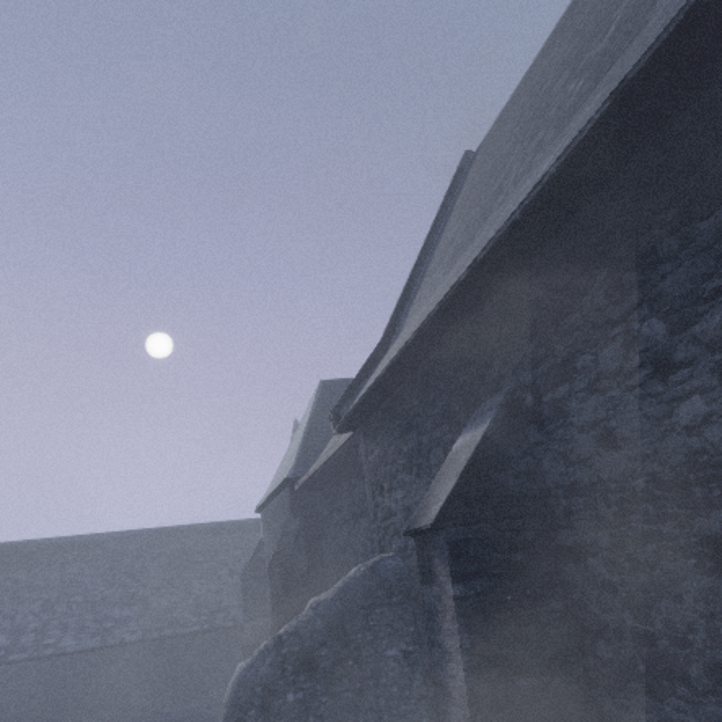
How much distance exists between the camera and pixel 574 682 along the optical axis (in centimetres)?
404

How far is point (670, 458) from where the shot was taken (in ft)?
11.0

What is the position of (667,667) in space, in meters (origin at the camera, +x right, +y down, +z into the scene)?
(1.97, 1.98, 3.37)

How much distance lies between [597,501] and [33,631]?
3075 cm

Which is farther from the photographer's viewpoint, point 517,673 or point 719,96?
point 517,673

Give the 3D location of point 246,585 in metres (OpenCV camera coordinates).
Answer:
(-4.79, 9.41, 21.35)

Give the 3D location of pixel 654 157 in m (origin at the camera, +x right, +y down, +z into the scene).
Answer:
(1.89, -1.31, 3.48)

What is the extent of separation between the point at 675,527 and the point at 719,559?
0.99 ft

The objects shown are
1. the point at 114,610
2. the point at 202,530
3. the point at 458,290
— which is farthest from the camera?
the point at 202,530

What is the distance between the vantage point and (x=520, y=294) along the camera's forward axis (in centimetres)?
481

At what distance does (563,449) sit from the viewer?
4.28 metres

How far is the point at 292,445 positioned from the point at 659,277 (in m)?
18.4

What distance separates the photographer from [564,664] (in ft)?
13.4

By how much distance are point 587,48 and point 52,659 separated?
3096 cm

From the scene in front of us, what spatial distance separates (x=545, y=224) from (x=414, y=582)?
503 cm

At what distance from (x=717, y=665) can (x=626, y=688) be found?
84 cm

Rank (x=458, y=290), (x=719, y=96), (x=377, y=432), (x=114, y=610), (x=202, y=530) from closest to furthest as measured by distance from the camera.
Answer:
1. (x=719, y=96)
2. (x=458, y=290)
3. (x=377, y=432)
4. (x=114, y=610)
5. (x=202, y=530)

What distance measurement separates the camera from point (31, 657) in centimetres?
2391

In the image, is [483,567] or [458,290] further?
[458,290]

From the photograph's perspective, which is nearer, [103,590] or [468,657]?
[468,657]

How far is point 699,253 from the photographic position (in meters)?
3.18

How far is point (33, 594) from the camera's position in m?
27.4

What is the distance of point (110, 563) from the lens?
3030 centimetres
